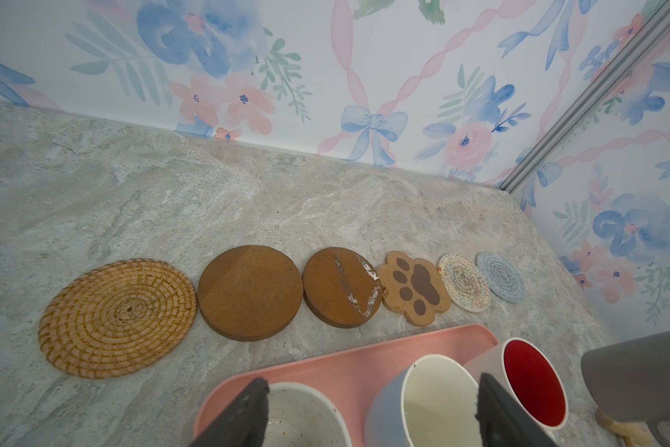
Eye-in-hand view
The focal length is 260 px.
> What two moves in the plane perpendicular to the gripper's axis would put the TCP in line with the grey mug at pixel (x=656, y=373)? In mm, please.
Right by 298 mm, then down by 150 mm.
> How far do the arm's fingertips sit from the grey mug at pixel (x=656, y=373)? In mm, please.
Roughly 354 mm.
